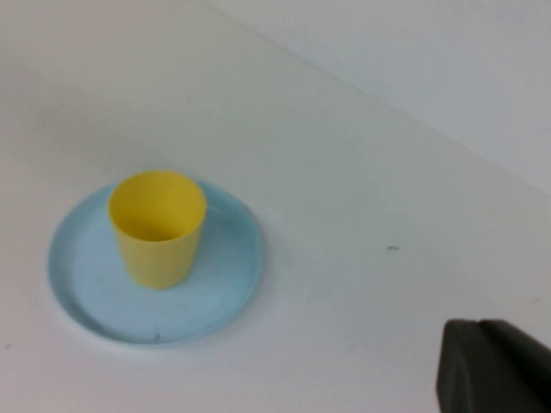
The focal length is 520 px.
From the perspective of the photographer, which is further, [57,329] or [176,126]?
[176,126]

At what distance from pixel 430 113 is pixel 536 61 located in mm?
136

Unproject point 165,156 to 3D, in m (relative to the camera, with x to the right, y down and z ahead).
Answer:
(-0.113, -0.062, 0.573)

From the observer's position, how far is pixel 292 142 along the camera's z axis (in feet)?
1.99

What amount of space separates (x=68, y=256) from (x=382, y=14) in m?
0.43

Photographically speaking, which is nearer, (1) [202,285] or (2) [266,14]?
(1) [202,285]

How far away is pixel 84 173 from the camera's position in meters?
0.55

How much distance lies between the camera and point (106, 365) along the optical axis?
0.43m

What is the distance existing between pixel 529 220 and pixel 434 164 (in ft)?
0.39

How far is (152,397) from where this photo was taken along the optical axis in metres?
0.42

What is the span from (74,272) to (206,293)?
0.12m

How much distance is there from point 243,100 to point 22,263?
0.31 m

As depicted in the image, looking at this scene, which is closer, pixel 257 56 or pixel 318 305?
pixel 318 305

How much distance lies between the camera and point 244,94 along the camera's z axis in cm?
64.7

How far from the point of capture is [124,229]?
453 mm

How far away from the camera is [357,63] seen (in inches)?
25.95

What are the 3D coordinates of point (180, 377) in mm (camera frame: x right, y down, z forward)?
(-73, 136, 431)

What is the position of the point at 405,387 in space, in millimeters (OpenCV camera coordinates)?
(116, 149, 445)

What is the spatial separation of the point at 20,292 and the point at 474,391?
45.1cm

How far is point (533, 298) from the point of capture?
51.0cm

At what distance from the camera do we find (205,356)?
17.44 inches
